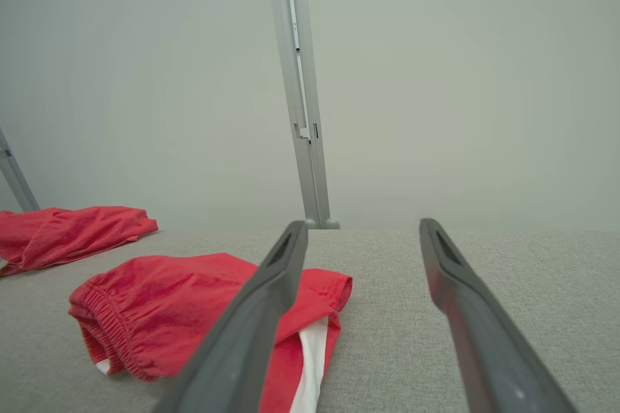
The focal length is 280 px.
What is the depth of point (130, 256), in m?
0.429
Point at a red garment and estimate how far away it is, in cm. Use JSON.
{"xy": [47, 237], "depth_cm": 41.4}
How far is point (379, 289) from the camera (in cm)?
31.9
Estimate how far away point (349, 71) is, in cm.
64.4
